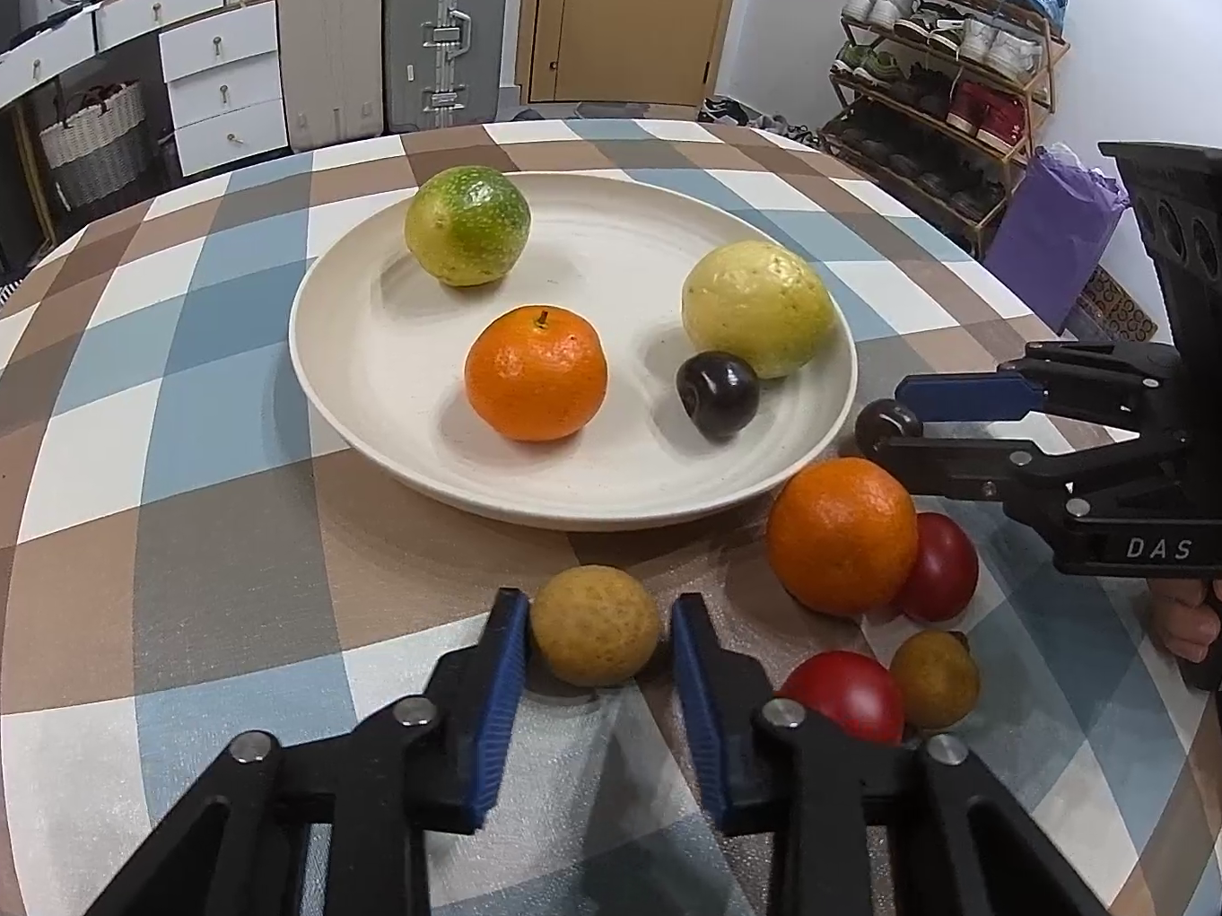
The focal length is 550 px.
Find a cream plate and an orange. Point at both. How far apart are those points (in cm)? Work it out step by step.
Cream plate: at (382, 340), depth ~ 20.8 cm
Orange: at (536, 377), depth ~ 16.2 cm
Offset across the image ~ 7.4 cm
Depth offset = 20.8 - 16.2 = 4.6 cm
Total distance = sqrt(offset across the image**2 + depth offset**2) = sqrt(7.4**2 + 4.6**2) = 8.7 cm
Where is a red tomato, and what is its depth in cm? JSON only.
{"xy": [846, 684], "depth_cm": 11.6}
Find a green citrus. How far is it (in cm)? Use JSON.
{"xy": [467, 222], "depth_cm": 19.8}
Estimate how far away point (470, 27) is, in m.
1.231
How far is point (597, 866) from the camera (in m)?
0.108
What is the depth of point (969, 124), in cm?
110.9
